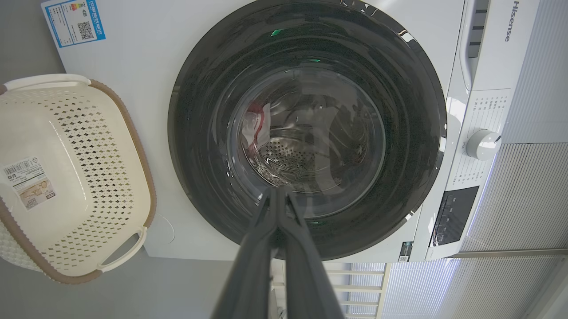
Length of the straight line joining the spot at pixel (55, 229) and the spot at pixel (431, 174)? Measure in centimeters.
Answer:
64.2 cm
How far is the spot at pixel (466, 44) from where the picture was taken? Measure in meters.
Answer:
0.287 m
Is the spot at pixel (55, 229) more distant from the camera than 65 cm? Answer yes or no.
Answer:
no
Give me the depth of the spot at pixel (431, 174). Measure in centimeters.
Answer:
33.5 cm
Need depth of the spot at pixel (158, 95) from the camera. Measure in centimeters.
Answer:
36.8 cm
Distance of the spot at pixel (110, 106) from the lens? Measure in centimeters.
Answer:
36.3 cm
